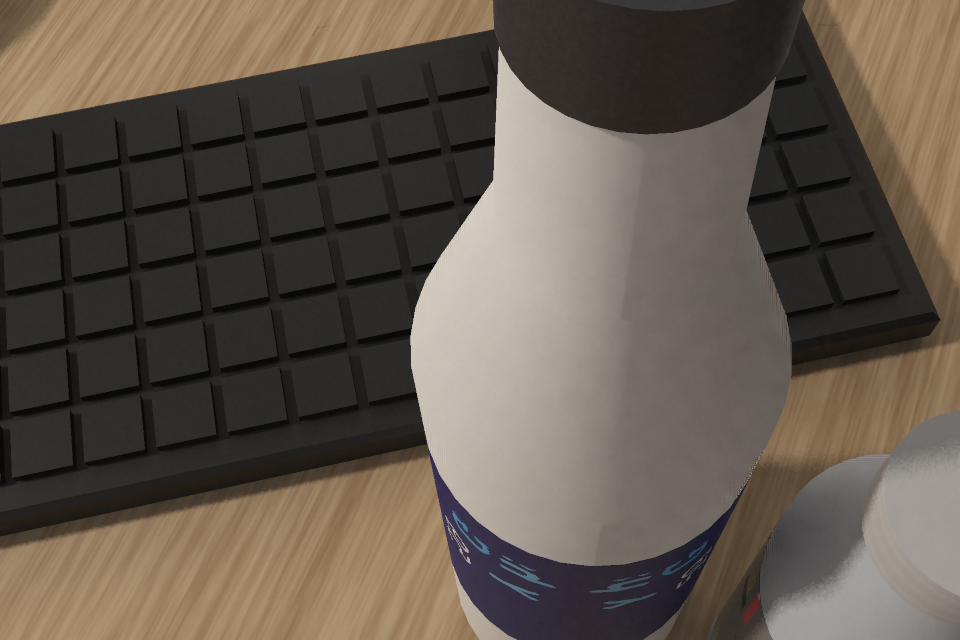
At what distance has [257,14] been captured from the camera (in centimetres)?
39.8

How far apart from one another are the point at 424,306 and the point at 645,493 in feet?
0.14

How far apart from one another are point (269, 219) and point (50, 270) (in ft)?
0.21

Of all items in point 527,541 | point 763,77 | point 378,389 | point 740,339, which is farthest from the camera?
point 378,389

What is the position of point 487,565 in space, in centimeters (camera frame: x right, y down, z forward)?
(0.1, 4.6, 21.8)

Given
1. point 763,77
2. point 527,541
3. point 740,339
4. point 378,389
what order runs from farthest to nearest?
1. point 378,389
2. point 527,541
3. point 740,339
4. point 763,77

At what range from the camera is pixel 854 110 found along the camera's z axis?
0.37 m

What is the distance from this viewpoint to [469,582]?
248 mm

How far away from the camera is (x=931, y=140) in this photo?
0.36m

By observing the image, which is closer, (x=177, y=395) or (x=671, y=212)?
(x=671, y=212)

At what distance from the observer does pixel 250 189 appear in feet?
1.14

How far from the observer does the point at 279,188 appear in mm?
345

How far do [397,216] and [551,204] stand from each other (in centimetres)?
21.8

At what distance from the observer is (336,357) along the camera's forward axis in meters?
0.32

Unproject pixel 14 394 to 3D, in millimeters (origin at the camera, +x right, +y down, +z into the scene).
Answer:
(-126, 20, 318)

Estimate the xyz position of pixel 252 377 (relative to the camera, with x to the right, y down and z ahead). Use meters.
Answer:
(-0.062, 0.016, 0.318)

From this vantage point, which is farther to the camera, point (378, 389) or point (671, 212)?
point (378, 389)

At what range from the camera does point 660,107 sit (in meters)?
0.11

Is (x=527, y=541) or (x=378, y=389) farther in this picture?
(x=378, y=389)

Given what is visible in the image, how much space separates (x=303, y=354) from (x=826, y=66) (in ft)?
0.60

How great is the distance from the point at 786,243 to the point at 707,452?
0.585ft

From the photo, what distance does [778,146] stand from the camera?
349mm
